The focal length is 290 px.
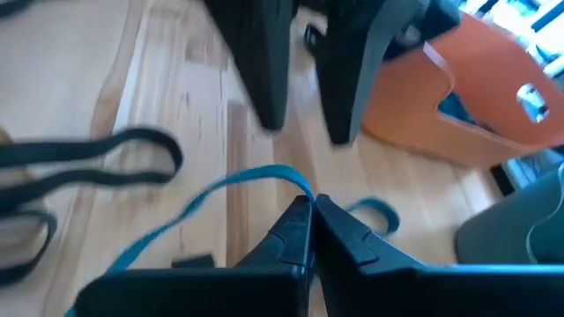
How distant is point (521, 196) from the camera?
0.846 ft

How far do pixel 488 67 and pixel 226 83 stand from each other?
1.334ft

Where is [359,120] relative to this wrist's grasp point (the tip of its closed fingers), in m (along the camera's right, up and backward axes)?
(0.022, 0.036, -0.018)

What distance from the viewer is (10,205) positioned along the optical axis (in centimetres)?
14.6

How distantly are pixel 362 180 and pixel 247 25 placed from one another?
229 mm

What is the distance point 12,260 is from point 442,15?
0.27 metres

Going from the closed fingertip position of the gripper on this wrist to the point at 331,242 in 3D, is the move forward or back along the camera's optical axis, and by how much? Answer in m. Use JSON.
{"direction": "back", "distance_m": 0.034}

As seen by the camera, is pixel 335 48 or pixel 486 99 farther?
pixel 486 99

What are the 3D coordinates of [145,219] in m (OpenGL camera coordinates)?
(-0.096, -0.041, -0.192)

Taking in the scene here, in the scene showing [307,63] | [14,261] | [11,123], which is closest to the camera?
[14,261]

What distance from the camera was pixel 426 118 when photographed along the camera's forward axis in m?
0.29

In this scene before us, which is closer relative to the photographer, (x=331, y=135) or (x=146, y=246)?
(x=331, y=135)

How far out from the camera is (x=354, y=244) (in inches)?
2.64

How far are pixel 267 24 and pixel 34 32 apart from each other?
0.773 feet

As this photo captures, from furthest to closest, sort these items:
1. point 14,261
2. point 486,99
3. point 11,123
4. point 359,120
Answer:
point 486,99, point 11,123, point 14,261, point 359,120

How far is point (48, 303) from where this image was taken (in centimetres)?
15.1

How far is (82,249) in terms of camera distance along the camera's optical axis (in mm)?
169

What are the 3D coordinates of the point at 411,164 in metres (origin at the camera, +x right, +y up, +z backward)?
(0.155, -0.007, -0.355)

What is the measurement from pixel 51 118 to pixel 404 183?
0.33 m

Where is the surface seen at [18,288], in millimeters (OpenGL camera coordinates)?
(-141, -68, -149)

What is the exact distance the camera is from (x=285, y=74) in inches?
4.20

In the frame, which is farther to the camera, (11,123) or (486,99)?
(486,99)

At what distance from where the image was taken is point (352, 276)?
6.0 centimetres

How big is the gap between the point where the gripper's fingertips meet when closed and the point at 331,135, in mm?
40

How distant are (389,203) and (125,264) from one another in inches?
9.63

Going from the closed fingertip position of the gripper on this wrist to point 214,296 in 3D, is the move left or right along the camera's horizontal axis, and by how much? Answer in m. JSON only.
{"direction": "left", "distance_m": 0.019}

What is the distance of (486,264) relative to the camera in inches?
10.63
